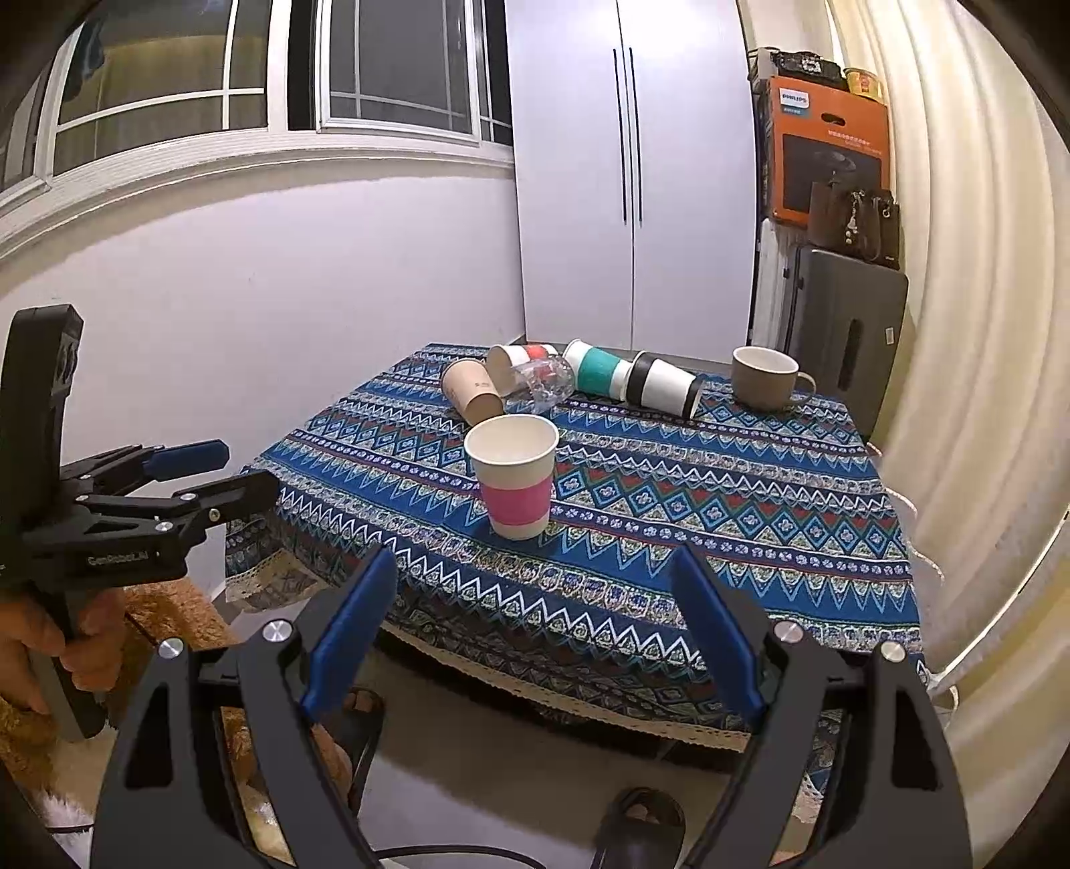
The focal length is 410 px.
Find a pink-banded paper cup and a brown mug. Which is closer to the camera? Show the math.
Pink-banded paper cup: at (510, 442), depth ≈ 34.1 cm
Brown mug: at (763, 375), depth ≈ 47.6 cm
Depths: 34.1 < 47.6
Closer to the camera: pink-banded paper cup
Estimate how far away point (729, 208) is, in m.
1.250
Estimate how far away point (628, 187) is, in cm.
136.3
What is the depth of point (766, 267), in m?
1.249
